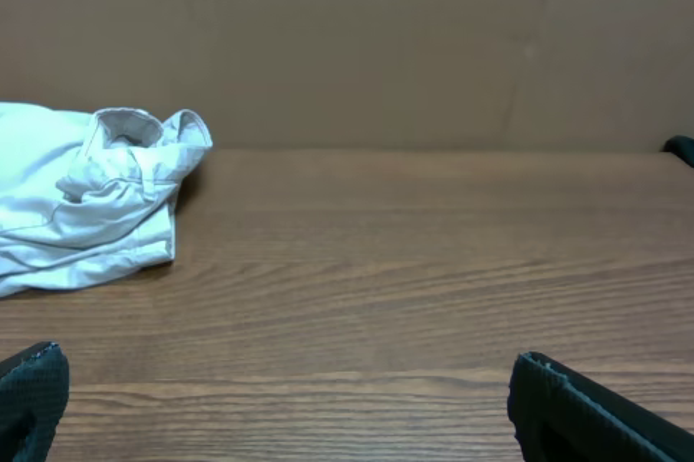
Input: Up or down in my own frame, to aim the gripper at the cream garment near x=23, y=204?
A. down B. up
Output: A
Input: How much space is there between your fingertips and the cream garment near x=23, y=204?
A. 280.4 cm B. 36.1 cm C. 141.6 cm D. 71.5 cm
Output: B
